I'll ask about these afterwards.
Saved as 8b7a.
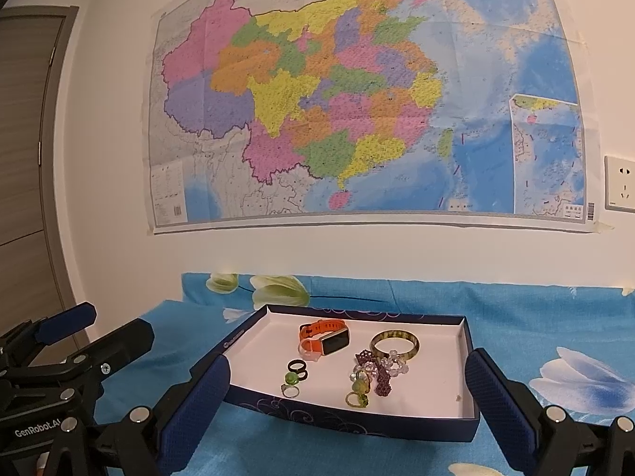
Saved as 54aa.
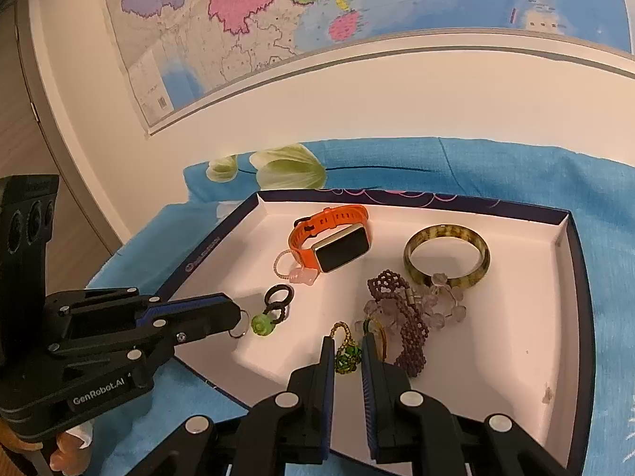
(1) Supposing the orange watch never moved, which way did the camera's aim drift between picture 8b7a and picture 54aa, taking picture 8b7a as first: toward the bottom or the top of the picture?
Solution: The bottom
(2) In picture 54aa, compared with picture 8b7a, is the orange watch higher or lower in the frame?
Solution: Higher
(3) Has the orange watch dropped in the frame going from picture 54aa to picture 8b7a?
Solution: Yes
